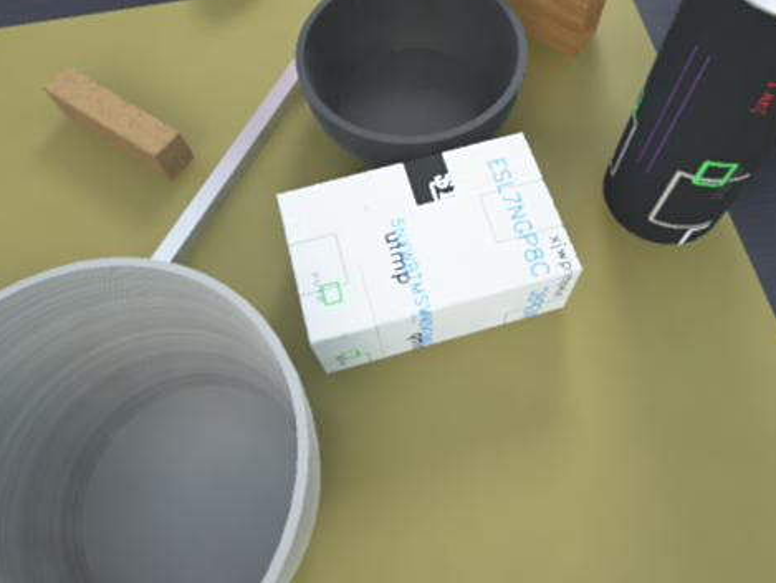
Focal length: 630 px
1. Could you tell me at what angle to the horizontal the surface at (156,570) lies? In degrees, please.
0°
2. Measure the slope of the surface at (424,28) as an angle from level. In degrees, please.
64°
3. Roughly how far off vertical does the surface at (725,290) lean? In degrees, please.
90°
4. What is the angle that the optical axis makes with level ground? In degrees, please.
67°
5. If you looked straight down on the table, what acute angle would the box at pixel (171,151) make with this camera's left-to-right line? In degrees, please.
35°
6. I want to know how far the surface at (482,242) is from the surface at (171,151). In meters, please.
0.15 m
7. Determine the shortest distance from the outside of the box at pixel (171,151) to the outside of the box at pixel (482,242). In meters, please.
0.07 m
